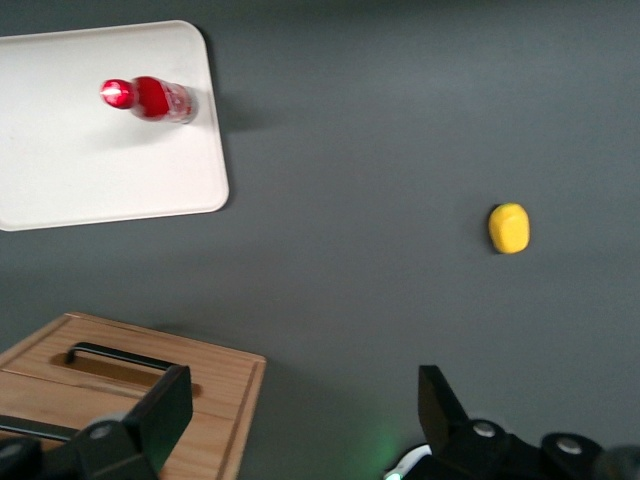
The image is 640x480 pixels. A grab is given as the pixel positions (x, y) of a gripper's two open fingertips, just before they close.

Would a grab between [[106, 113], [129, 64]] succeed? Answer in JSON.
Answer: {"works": true}

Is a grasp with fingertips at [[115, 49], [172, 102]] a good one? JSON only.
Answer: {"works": false, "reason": "slips"}

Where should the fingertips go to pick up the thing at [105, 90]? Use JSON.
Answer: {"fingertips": [[137, 122], [140, 72]]}

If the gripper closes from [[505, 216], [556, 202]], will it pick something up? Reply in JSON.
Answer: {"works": false, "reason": "finger_hits_object"}

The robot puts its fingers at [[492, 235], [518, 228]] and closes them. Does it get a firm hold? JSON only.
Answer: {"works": false, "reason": "too_narrow"}

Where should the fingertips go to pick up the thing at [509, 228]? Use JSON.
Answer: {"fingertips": [[478, 234], [531, 221]]}

